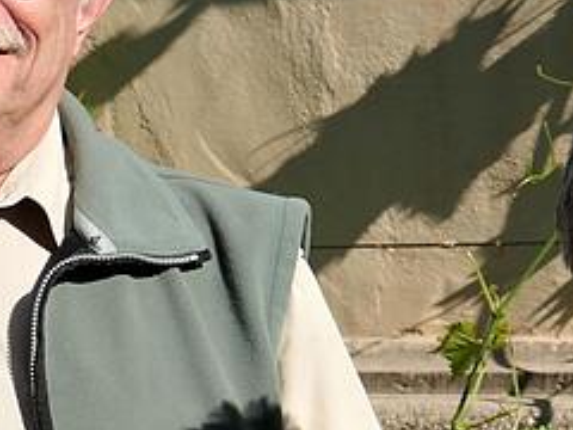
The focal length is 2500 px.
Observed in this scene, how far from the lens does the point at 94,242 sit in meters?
2.74

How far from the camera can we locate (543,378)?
4.15m

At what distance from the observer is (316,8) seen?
4305mm

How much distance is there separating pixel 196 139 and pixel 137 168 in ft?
4.98

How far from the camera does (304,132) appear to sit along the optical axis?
4311mm

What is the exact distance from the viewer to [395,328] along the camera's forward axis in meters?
4.32

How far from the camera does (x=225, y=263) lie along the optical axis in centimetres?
280

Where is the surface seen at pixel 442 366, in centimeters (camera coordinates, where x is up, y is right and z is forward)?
(-26, 26, 423)

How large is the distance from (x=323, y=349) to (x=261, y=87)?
1.58m

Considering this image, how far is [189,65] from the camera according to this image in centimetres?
441

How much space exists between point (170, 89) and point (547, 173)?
2.32 feet

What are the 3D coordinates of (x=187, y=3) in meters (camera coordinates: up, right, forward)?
(0.37, -0.18, 4.42)

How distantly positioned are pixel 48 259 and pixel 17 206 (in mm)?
69

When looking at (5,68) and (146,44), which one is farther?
(146,44)

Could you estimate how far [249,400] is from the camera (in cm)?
273

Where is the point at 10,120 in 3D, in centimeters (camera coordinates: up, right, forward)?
(10, -30, 270)

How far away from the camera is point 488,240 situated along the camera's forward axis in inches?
166

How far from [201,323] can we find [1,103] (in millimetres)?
328

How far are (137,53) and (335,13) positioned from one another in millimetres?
389
